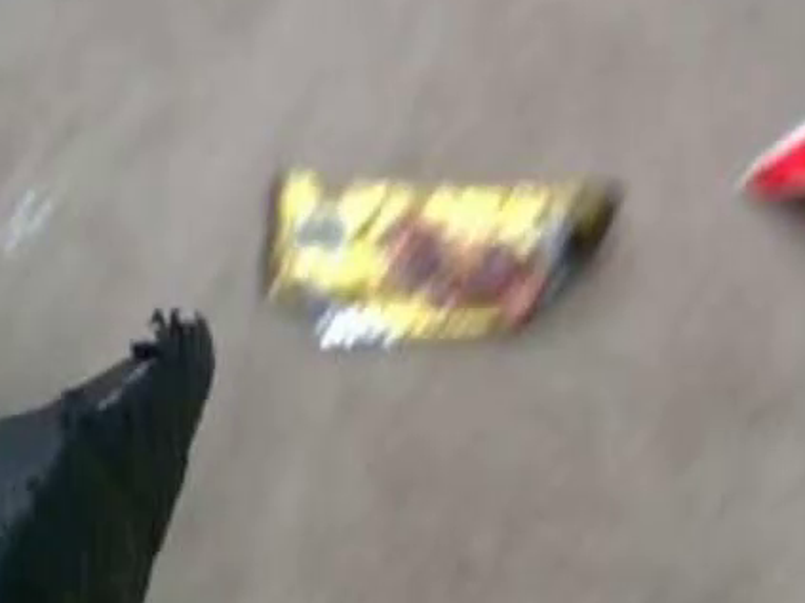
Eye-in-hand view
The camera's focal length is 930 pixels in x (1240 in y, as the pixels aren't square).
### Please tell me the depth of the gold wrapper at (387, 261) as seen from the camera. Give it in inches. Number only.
20.6

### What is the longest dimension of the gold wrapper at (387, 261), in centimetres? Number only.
17.6

